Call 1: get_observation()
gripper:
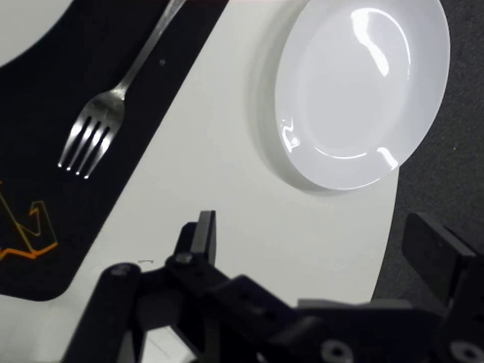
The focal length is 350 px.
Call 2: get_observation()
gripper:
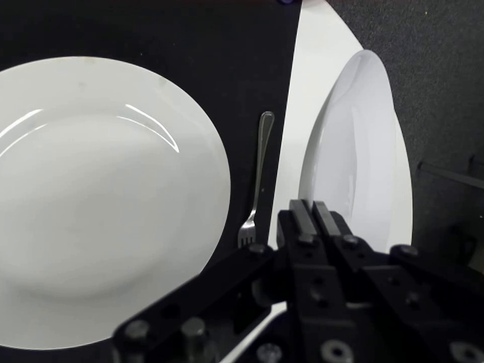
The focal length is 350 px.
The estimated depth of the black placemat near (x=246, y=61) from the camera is 32.9cm.
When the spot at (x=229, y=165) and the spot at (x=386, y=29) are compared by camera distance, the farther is the spot at (x=386, y=29).
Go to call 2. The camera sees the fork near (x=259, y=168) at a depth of 37.5cm.
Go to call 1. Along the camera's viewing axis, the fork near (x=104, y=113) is 22.8cm out.
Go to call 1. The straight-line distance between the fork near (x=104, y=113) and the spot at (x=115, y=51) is 4.1cm.
